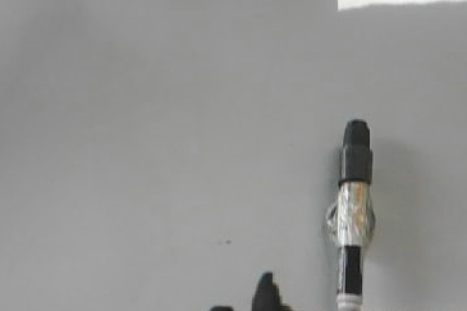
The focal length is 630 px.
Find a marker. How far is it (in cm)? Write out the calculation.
Pixel: (349, 216)
Endpoints: (332, 236), (371, 236)
Apparent span = 371 - 332 = 39 px
True span ≈ 2.3 cm
Depth = focal length × true span / apparent span = 630 × 2.3 / 39 = 37.2 cm
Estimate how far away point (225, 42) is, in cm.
42.5
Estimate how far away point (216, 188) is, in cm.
39.9
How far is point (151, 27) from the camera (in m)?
0.428
